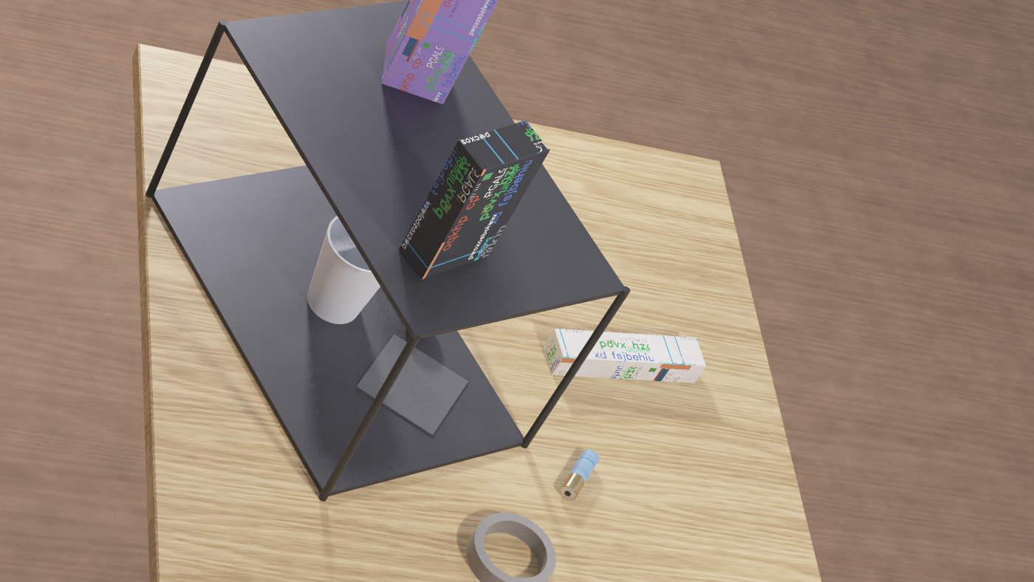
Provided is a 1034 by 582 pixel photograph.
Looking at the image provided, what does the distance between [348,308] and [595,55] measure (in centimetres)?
194.1

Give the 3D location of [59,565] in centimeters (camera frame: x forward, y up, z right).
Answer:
(342.9, -38.6, -64.3)

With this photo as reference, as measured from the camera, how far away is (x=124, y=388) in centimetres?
367.9

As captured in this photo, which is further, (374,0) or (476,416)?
(374,0)

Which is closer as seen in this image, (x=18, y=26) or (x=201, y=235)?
(x=201, y=235)

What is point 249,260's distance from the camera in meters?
2.83

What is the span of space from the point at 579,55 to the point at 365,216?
2.13 meters

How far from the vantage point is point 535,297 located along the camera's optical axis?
8.429 ft

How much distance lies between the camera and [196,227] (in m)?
2.84

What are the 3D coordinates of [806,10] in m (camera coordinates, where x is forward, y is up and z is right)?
(5.020, 0.577, 0.595)

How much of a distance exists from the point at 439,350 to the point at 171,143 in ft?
1.29

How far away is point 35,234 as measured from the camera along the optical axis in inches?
149.89

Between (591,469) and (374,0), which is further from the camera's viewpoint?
(374,0)

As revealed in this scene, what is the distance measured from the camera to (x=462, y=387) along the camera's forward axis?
9.300 ft

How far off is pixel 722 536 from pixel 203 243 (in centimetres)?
69.5

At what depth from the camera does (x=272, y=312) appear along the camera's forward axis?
2.80 meters

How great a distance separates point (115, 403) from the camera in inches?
143.85
